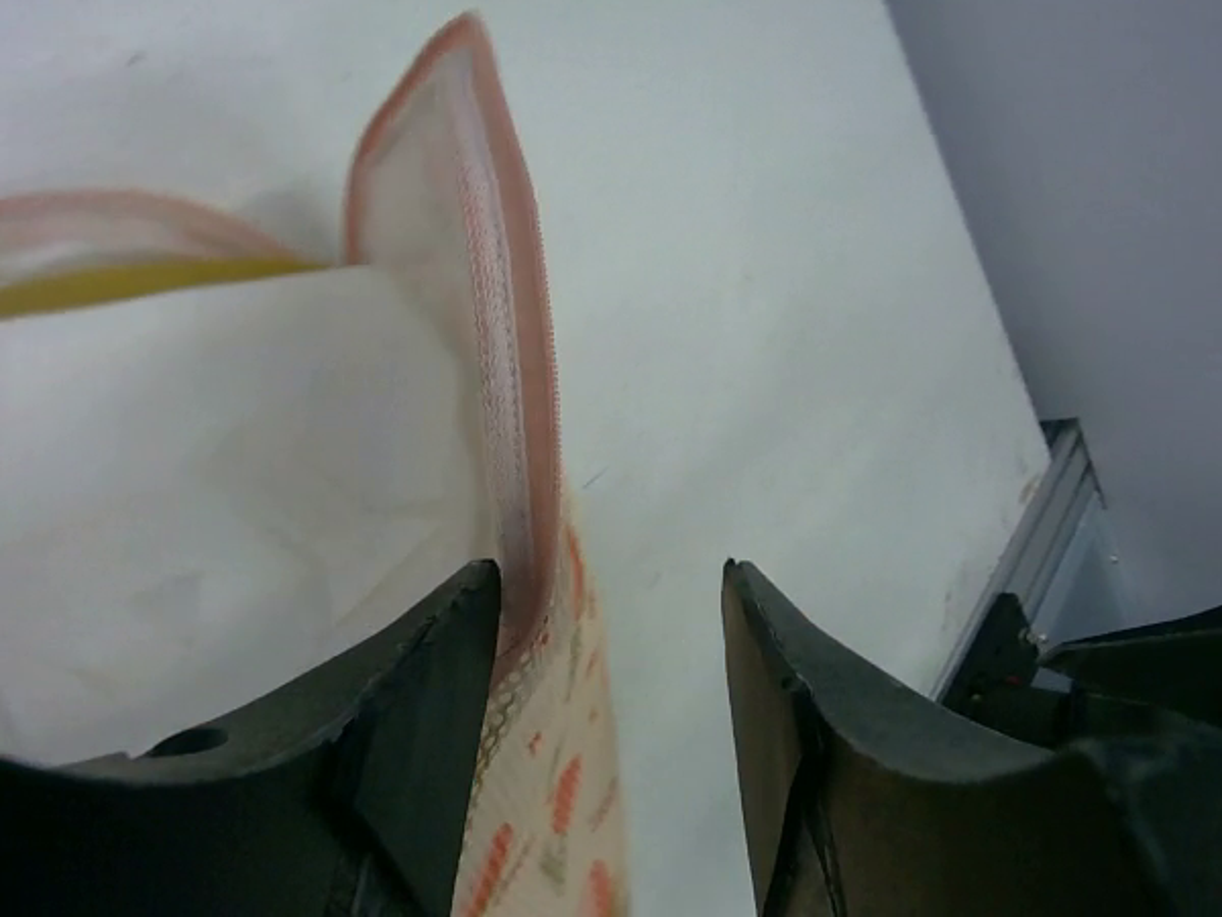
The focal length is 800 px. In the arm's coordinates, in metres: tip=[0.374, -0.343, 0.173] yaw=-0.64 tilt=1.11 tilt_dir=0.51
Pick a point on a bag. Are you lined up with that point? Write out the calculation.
Bag: at (544, 820)
Going straight down, the gripper lands at: (336, 547)
Error right in the picture ≈ 0.067 m
Error up in the picture ≈ -0.096 m
Picture right, in the arm's axes = (cos(yaw), sin(yaw)) = (cos(-0.64), sin(-0.64)) = (0.802, -0.597)
Picture up, in the arm's axes = (-sin(yaw), cos(yaw)) = (0.597, 0.802)
Move = error right · picture right + error up · picture up = 0.067 · (0.802, -0.597) + (-0.096) · (0.597, 0.802) = (-0.004, -0.117) m
New position = tip + move = (0.374, -0.343) + (-0.004, -0.117) = (0.370, -0.460) m
Length of the move = √((-0.004)² + (-0.117)²) = 0.117 m
Lined up (within 0.02 m)? 0.117 ≥ 0.02, so no
